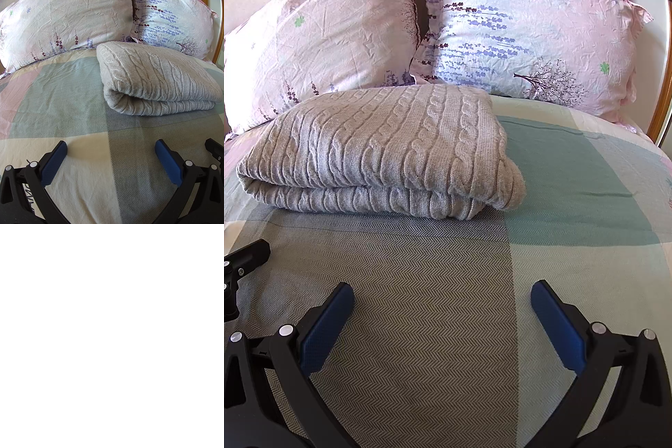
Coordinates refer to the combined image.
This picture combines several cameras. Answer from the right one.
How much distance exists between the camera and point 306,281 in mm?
111

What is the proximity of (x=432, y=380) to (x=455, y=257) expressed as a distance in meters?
0.073

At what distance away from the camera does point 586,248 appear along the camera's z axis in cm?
13.4

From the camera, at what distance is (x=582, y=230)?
14.5cm

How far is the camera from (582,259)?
128 mm

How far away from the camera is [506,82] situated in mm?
300

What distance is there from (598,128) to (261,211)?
0.485 metres

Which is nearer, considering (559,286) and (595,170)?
(559,286)

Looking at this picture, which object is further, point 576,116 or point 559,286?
point 576,116

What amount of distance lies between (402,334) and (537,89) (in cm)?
40.2

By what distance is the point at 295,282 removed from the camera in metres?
0.109

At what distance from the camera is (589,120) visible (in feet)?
0.926

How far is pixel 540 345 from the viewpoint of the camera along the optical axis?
92 millimetres

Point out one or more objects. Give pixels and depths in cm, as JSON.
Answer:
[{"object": "folded grey sweater", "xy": [389, 152], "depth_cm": 11.6}, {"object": "bed", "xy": [598, 262], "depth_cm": 12.6}]

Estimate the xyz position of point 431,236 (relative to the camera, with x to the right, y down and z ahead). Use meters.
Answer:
(-0.011, 0.008, 0.137)

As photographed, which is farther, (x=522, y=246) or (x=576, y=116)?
(x=576, y=116)

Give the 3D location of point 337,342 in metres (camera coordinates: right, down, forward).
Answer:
(-0.059, 0.064, 0.090)

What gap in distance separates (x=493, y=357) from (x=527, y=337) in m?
0.021
